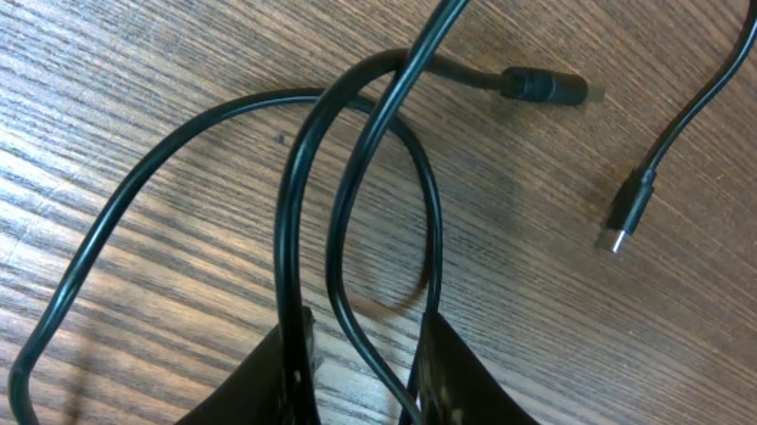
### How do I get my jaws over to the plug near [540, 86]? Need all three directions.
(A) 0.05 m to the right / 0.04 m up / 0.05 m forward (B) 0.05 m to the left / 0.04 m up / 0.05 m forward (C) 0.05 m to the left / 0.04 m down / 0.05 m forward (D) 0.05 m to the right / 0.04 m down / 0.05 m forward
(A)

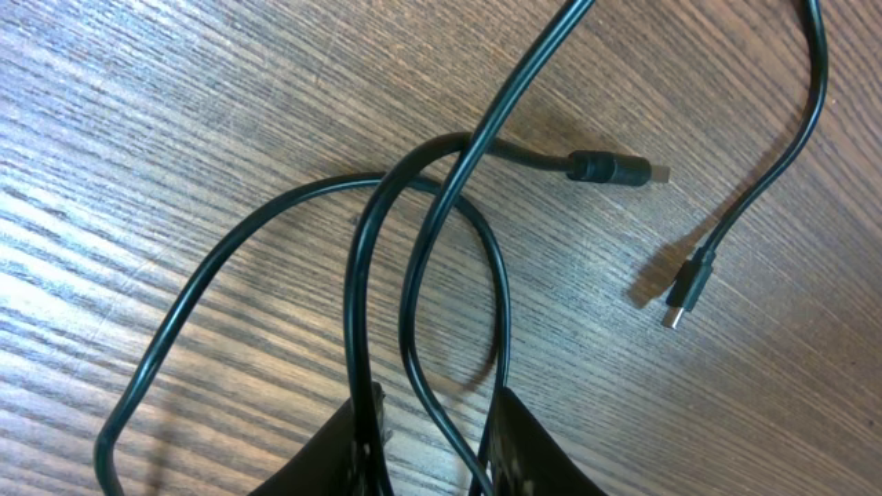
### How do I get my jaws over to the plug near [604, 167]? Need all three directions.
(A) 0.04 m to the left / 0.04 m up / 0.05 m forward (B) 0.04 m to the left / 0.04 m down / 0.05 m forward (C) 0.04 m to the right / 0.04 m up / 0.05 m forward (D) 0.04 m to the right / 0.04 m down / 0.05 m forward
(C)

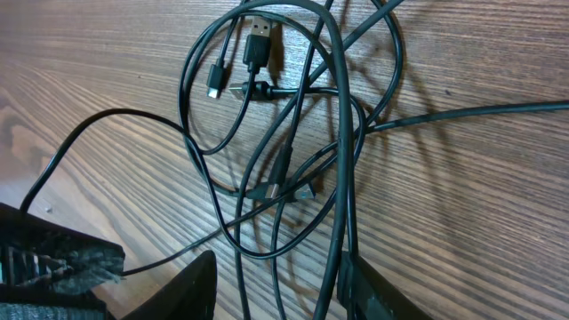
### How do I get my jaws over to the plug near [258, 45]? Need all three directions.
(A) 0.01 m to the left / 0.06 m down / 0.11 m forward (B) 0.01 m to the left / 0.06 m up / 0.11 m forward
(B)

